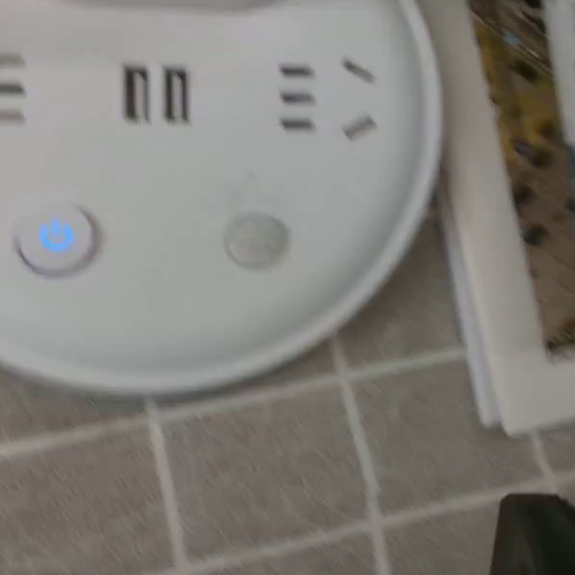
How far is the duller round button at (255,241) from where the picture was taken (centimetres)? 18.8
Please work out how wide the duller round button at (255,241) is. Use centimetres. 1.4
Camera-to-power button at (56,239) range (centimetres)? 17.8
